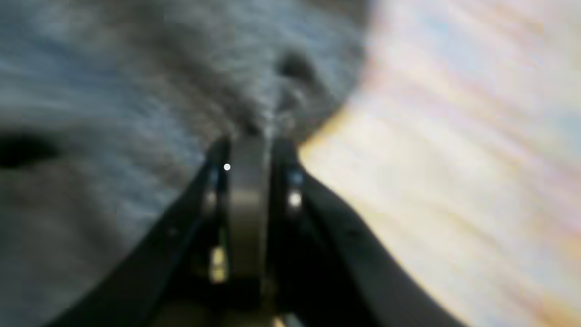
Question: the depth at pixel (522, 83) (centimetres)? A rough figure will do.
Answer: 13 cm

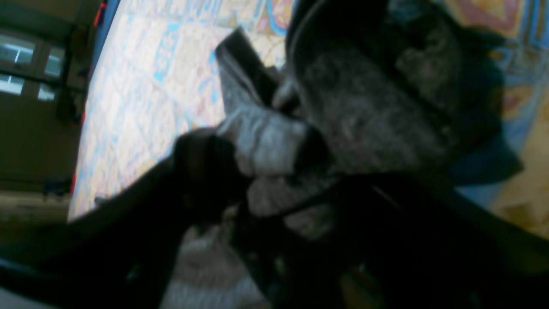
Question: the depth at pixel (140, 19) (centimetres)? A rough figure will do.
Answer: 38 cm

